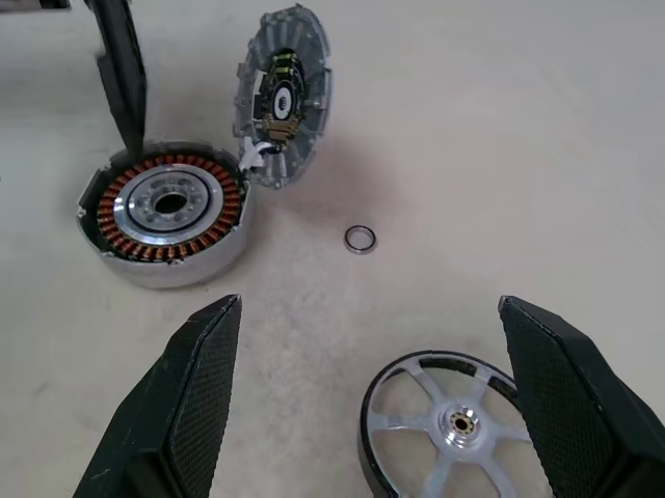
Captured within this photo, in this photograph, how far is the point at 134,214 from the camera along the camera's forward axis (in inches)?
8.32

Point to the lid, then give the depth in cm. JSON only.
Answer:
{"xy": [283, 93], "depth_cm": 20.5}

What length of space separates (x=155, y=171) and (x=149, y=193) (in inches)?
0.59

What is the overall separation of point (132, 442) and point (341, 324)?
15.9 cm

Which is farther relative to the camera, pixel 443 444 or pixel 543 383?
pixel 443 444

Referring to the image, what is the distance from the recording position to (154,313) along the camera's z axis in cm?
20.8

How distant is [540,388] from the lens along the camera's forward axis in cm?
8.4

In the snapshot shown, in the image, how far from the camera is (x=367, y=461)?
16.1 cm

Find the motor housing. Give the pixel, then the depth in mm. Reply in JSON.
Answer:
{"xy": [167, 213], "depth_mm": 218}

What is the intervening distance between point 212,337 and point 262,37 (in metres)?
0.18

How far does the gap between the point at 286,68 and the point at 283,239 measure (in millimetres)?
93

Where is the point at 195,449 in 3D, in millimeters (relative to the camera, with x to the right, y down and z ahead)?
(-23, 35, 71)

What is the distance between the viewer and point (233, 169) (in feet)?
0.77

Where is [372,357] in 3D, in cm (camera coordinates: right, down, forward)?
(2.2, 5.4, 20.5)

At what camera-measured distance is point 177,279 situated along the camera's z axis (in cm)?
21.0

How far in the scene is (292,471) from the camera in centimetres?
17.4

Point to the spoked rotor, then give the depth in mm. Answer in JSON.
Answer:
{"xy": [447, 425], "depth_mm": 173}

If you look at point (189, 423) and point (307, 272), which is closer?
point (189, 423)

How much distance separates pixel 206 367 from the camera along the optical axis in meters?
0.08

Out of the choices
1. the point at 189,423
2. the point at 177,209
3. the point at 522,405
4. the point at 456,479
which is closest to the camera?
the point at 189,423
